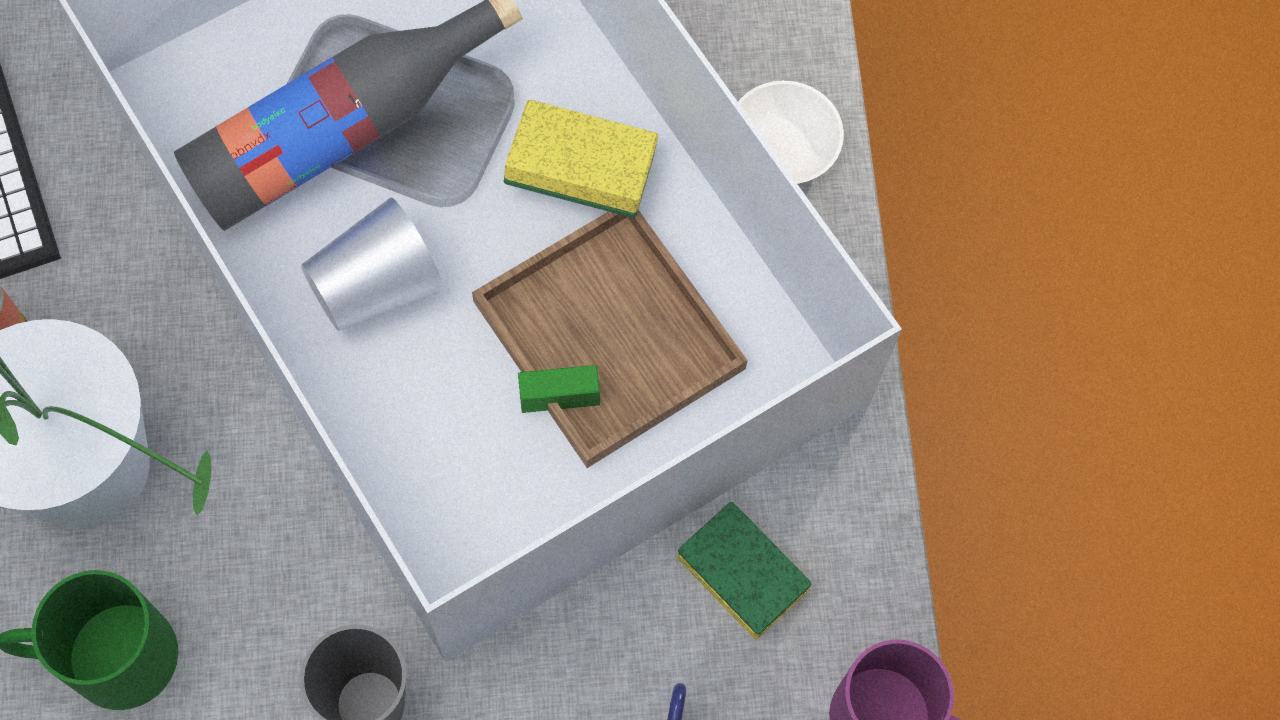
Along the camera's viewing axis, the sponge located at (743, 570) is 4.8ft out.
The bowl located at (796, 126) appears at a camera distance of 5.3ft.
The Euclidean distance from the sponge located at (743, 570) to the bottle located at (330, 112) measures 1.6ft.
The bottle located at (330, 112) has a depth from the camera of 5.0ft.
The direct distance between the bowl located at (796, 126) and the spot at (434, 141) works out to 1.0ft.
